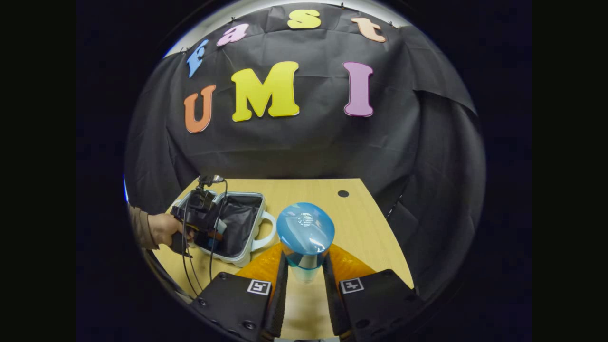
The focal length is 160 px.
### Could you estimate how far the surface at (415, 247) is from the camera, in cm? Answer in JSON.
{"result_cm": 71.5}

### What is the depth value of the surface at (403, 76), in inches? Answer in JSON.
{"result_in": 21.3}

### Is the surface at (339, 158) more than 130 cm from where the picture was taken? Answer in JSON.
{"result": false}

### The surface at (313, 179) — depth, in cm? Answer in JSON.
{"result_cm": 82.7}

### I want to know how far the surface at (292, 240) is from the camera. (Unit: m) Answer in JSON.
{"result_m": 0.075}

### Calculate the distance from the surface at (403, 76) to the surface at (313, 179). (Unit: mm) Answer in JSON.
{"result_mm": 898}

